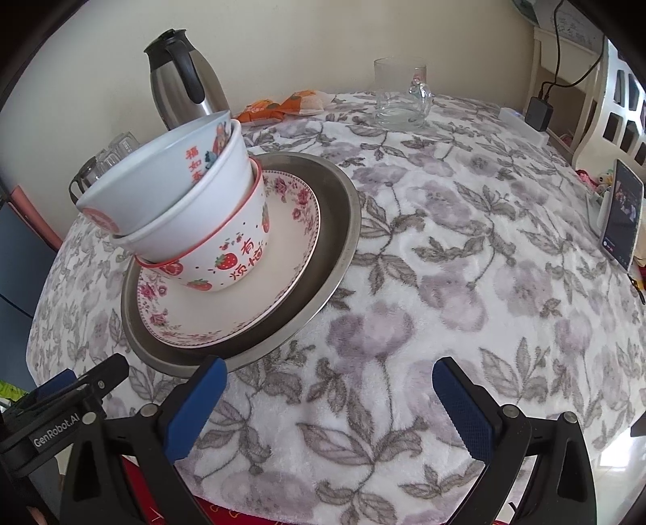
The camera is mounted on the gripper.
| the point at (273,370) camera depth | 184 mm |
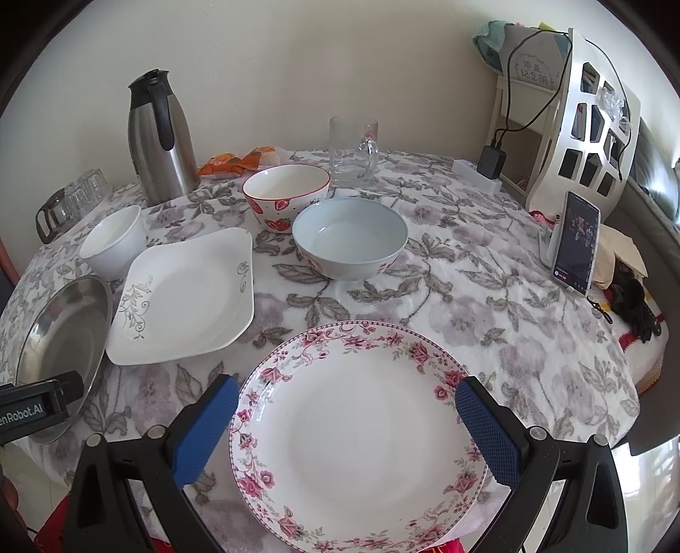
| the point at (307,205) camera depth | 287 mm |
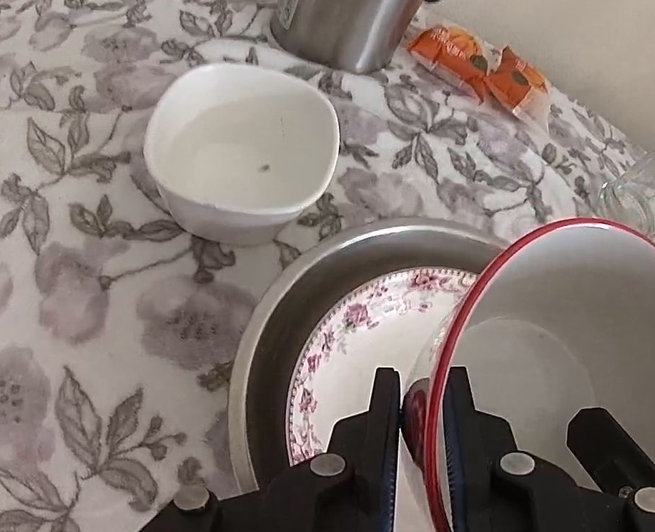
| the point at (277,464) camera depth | 173 mm |
